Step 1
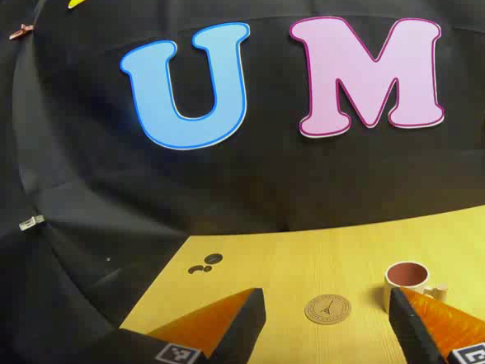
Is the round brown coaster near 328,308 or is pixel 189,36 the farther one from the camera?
pixel 189,36
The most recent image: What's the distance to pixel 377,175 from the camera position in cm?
60.9cm
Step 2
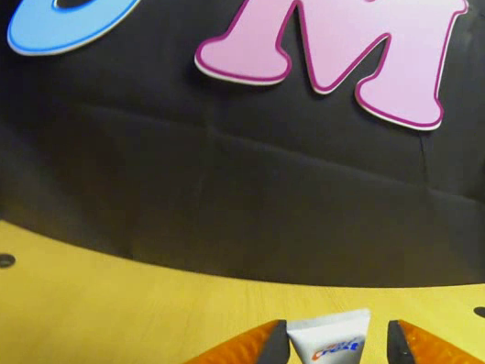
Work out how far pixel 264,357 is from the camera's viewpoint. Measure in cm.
9.8cm
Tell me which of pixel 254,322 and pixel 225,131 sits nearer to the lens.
pixel 254,322
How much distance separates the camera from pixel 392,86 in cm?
35.8cm
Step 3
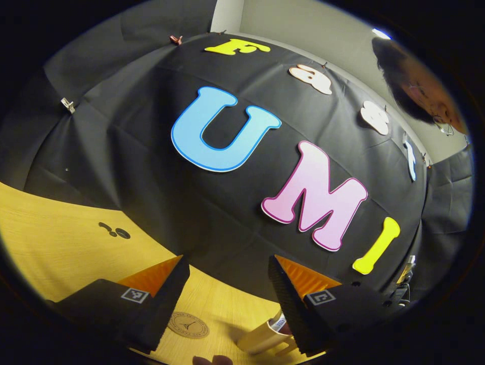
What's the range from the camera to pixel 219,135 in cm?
50.4cm
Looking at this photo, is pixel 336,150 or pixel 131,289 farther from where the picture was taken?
pixel 336,150
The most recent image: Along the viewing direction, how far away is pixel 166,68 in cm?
51.2cm
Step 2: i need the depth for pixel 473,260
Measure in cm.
44.3cm
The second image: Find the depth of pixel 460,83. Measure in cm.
35.1cm
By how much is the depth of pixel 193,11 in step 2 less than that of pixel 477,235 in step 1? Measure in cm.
13.5cm
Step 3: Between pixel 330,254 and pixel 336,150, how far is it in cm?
44.9cm
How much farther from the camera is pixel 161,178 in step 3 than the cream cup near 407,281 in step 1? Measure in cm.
11.5cm
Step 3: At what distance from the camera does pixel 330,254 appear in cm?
48.0cm
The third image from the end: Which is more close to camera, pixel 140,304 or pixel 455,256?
pixel 455,256
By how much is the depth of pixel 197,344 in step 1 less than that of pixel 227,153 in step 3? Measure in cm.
40.7cm
